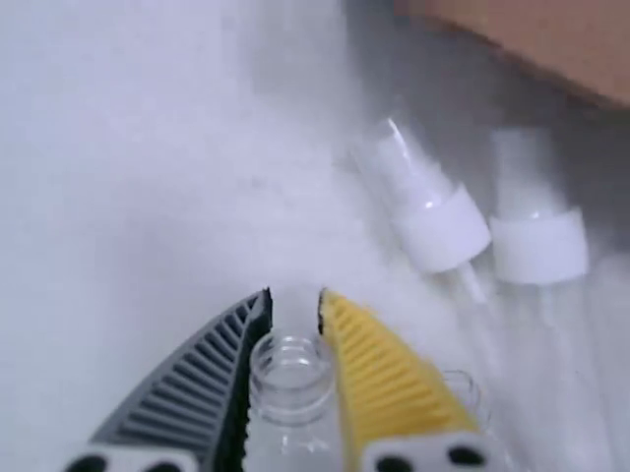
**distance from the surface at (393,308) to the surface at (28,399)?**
17.5 cm.

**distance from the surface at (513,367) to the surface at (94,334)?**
16.5 cm.

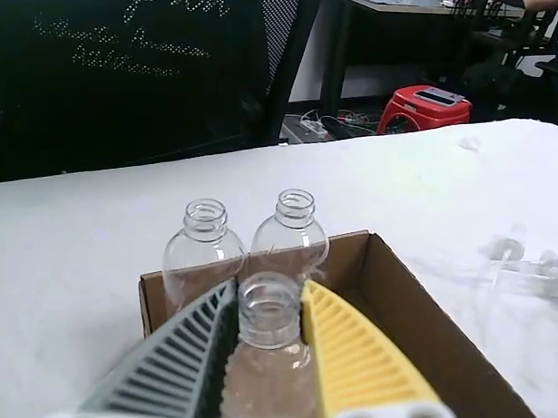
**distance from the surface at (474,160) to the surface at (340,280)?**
27.8 cm.

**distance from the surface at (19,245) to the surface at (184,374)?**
26.3 cm.

